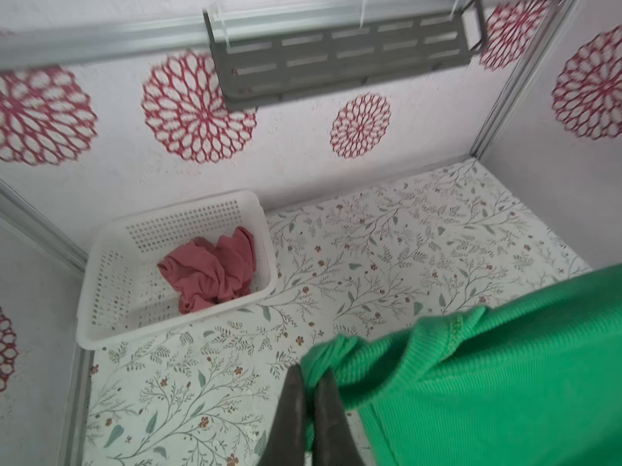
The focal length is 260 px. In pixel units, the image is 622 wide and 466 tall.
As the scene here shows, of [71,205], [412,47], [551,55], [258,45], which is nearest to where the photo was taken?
[258,45]

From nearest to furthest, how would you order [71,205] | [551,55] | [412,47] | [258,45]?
[258,45] → [412,47] → [71,205] → [551,55]

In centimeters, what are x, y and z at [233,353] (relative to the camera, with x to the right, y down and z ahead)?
(-15.3, 22.4, 52.1)

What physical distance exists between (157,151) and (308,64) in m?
0.332

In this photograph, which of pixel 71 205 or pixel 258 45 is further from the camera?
pixel 71 205

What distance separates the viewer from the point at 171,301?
573 millimetres

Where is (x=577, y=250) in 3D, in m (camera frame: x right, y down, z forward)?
(0.713, 0.043, 0.694)

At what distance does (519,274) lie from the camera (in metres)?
0.612

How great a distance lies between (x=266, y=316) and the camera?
560 mm

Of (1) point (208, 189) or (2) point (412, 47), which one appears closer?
(2) point (412, 47)

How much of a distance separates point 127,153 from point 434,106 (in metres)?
0.725

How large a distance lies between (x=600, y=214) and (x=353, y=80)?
69.1 cm

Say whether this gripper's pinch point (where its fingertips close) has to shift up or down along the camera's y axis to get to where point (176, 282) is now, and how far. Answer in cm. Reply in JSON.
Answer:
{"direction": "down", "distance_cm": 3.7}

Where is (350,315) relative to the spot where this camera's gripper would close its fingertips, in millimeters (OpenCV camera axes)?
(85, 116, 466)

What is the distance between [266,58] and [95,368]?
0.616 m

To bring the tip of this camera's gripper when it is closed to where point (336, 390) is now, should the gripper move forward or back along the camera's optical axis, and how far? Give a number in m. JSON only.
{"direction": "back", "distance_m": 0.019}

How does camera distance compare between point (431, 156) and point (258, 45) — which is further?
point (431, 156)

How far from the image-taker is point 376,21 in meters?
0.455

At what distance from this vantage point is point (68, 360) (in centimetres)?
53.2

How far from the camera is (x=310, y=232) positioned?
0.685m

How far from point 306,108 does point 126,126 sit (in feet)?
1.125

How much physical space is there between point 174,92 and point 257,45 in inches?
6.54

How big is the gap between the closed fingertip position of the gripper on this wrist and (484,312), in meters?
0.076

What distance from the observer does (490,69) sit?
2.183ft

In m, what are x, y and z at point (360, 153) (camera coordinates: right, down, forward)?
(0.137, -0.206, 0.723)

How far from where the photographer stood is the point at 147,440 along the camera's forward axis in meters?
0.445

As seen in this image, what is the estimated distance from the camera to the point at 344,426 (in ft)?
0.208
